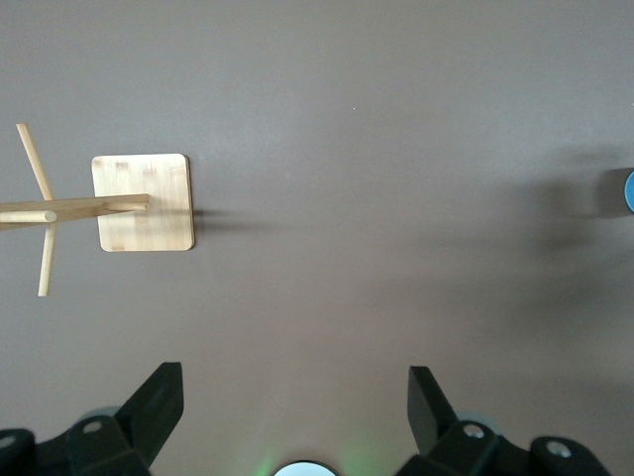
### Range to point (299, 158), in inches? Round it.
Its depth is about 25 inches.

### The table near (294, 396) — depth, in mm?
That's 690 millimetres.

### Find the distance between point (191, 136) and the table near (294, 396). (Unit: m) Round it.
That's roughly 0.48 metres.

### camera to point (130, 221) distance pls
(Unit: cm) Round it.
About 64 centimetres.

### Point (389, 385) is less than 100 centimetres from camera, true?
yep

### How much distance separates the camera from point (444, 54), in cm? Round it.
Roughly 59 centimetres.

